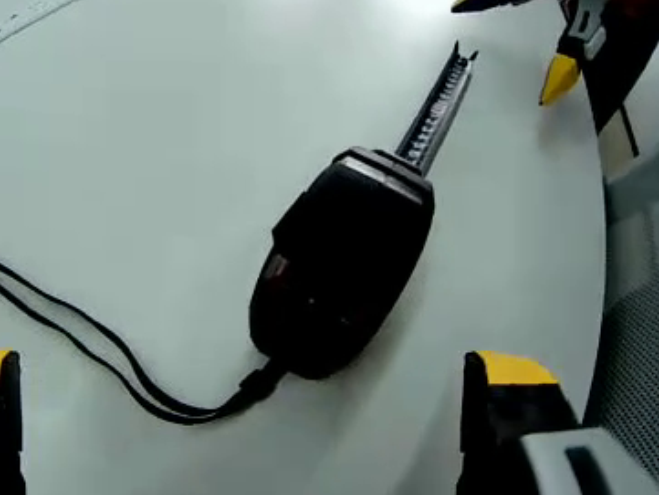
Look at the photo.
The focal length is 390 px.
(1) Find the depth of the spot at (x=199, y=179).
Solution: Approximately 21 centimeters.
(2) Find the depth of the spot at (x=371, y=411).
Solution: Approximately 17 centimeters.
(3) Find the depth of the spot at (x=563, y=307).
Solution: Approximately 22 centimeters.
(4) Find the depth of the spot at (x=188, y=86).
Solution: Approximately 24 centimeters.
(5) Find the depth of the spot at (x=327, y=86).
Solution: Approximately 27 centimeters.
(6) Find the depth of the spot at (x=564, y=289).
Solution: Approximately 22 centimeters.
